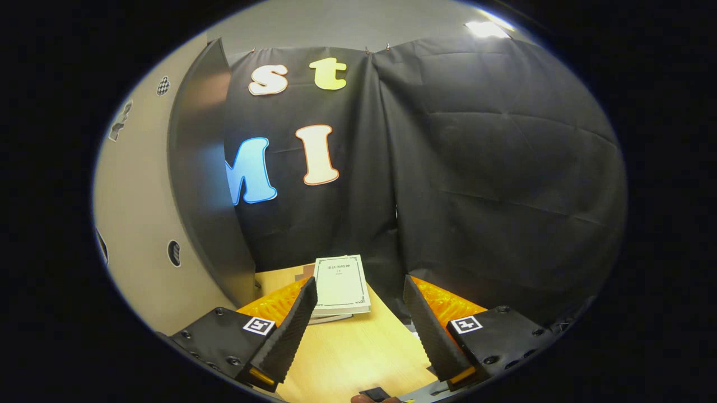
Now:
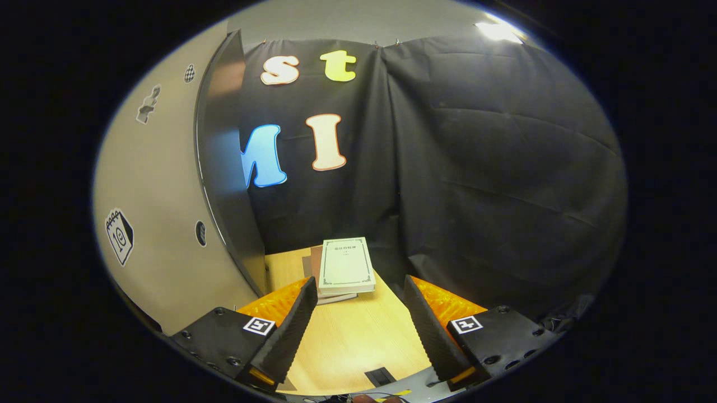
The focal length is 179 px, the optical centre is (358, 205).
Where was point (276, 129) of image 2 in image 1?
[265, 142]
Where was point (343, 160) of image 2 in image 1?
[335, 173]
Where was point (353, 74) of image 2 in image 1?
[343, 81]
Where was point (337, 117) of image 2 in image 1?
[328, 128]
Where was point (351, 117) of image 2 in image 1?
[343, 127]
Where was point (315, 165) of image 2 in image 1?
[306, 180]
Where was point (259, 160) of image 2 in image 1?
[248, 176]
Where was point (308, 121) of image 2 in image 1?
[297, 132]
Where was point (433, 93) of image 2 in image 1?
[426, 98]
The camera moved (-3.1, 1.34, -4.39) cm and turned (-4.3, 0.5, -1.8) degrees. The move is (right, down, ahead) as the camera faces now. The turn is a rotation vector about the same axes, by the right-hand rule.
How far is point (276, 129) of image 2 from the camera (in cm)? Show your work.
Same point in image 1: (265, 142)
Lens distortion: too large to triangulate
Depth by eye: about 64.7 cm
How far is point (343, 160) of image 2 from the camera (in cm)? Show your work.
Same point in image 1: (335, 173)
Lens distortion: too large to triangulate
Depth by eye: about 81.3 cm
